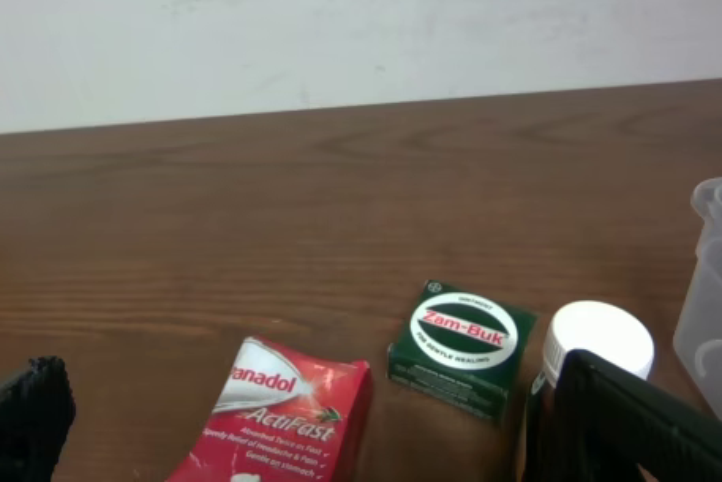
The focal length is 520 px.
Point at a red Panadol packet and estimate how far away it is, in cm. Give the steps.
Position in the image: (285, 425)
Opposite edges: (214, 410), (357, 441)
Span in pixels = √((357 - 214)² + (441 - 410)²) = 146 px
Physical span ≈ 6.8 cm
Depth = focal length · physical span / span in pixels = 520 · 6.8 / 146 = 24.2 cm
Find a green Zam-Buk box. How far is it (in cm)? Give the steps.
Position in the image: (457, 350)
Opposite edges: (403, 330), (517, 368)
Span in pixels = √((517 - 403)² + (368 - 330)²) = 120 px
Physical span ≈ 6.0 cm
Depth = focal length · physical span / span in pixels = 520 · 6.0 / 120 = 26.0 cm
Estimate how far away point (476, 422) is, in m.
0.26
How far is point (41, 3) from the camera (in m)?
0.59
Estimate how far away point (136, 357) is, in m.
0.32
